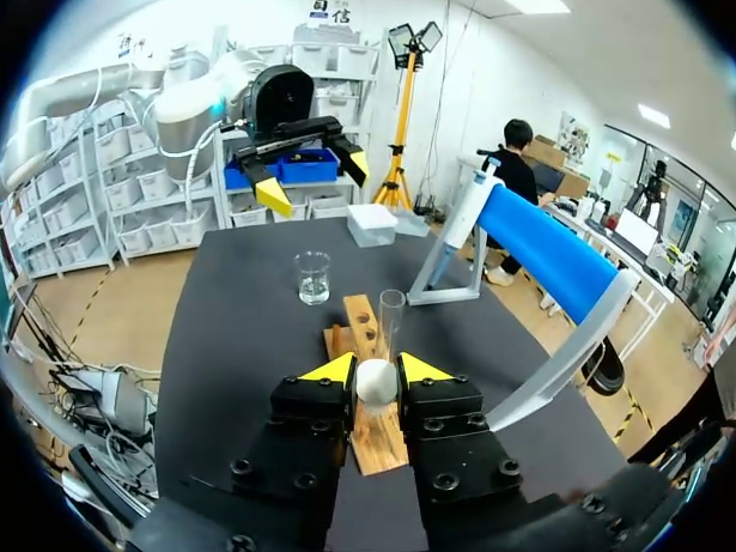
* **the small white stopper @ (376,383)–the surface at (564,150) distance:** 4753 mm
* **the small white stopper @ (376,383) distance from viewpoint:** 95 mm
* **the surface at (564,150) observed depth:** 2854 mm
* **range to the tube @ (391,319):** 202 mm
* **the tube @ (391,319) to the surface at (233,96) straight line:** 342 mm
